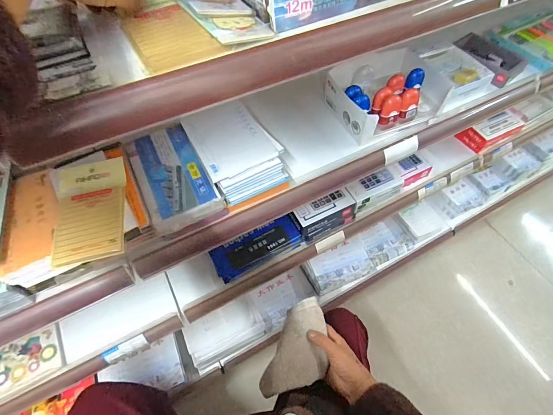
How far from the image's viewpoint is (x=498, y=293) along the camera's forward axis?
4.090 feet

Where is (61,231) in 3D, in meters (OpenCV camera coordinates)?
(-0.262, 0.030, 0.410)

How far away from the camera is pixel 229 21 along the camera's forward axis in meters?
0.326

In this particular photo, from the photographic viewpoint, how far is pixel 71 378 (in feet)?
2.065

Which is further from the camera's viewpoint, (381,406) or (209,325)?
(209,325)

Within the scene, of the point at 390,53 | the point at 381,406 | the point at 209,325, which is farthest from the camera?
the point at 209,325

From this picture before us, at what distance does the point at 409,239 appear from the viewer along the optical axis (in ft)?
3.431

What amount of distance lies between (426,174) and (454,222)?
40.2 cm

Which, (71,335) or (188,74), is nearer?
(188,74)

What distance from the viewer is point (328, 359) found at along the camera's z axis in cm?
52.9

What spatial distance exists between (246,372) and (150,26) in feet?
3.284

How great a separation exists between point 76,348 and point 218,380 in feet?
1.682

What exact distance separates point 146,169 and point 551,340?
1658mm

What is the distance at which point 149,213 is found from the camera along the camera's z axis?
1.434ft

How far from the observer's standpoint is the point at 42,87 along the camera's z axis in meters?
0.277

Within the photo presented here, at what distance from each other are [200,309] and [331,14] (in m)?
0.580

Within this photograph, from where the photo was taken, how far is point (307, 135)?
0.656 metres

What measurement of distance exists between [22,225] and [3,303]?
97 millimetres

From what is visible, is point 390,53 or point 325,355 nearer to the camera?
point 325,355

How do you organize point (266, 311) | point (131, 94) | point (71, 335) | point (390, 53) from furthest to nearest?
point (266, 311), point (71, 335), point (390, 53), point (131, 94)

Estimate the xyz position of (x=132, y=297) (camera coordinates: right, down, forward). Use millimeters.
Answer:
(-308, 195, 707)

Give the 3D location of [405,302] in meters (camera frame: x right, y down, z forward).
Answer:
(0.474, 0.347, 1.116)

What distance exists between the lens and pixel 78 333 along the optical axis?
656 millimetres
